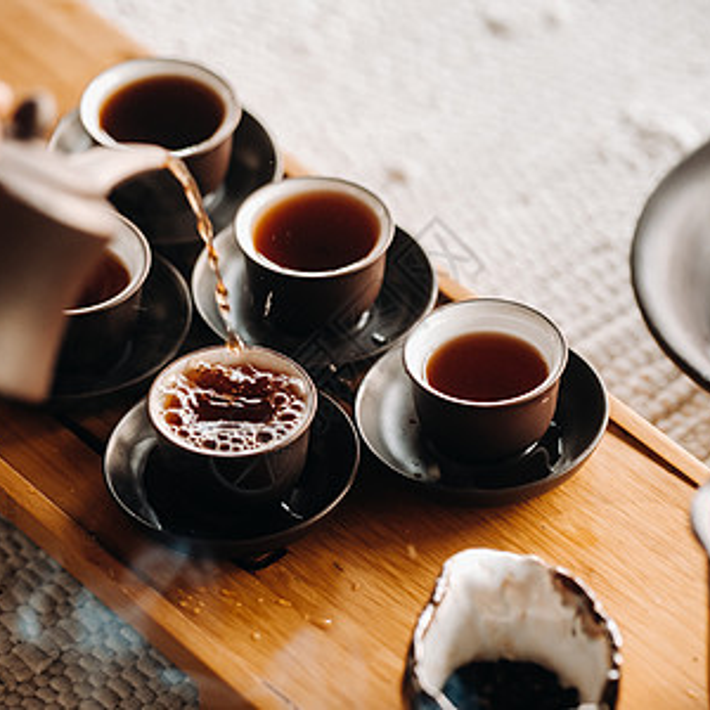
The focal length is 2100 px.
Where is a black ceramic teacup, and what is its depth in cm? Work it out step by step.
Location: (235, 422)
Edge pixels: (157, 379), (306, 462)
Size in the image = √((306 − 157)² + (462 − 379)²) = 171 px
True size ≈ 5.9 cm
Distance from the camera = focal length × true size ÷ size in the image = 2100 × 5.9 ÷ 171 = 72.5 cm
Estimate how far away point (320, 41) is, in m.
1.118
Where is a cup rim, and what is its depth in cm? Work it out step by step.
Location: (240, 353)
Edge pixels: (145, 403), (318, 398)
Size in the image = √((318 − 145)² + (403 − 398)²) = 173 px
True size ≈ 6.0 cm
Distance from the camera = focal length × true size ÷ size in the image = 2100 × 6.0 ÷ 173 = 72.8 cm
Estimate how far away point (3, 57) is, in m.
0.914
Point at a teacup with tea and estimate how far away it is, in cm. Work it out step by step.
Location: (169, 126)
Edge pixels: (147, 57), (185, 242)
Size in the image = √((185 − 147)² + (242 − 57)²) = 189 px
True size ≈ 7.6 cm
Distance from the camera = focal length × true size ÷ size in the image = 2100 × 7.6 ÷ 189 = 84.4 cm
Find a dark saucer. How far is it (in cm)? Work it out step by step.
Location: (218, 521)
Edge pixels: (112, 493), (351, 486)
Size in the image = √((351 − 112)² + (493 − 486)²) = 239 px
True size ≈ 8.4 cm
Distance from the camera = focal length × true size ÷ size in the image = 2100 × 8.4 ÷ 239 = 73.8 cm
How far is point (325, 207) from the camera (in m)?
0.799
